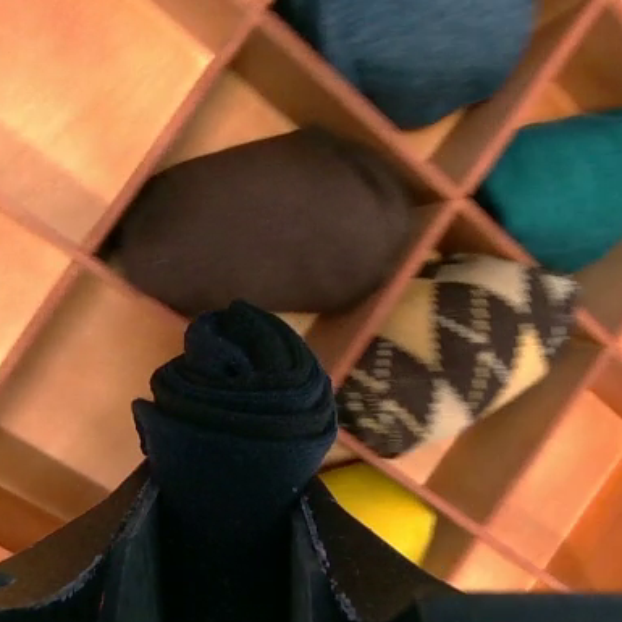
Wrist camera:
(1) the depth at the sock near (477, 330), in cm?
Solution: 20.3 cm or so.
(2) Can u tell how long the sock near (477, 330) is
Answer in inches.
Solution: Estimated 3.0 in.
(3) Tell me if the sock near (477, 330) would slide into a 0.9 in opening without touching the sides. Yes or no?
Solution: No.
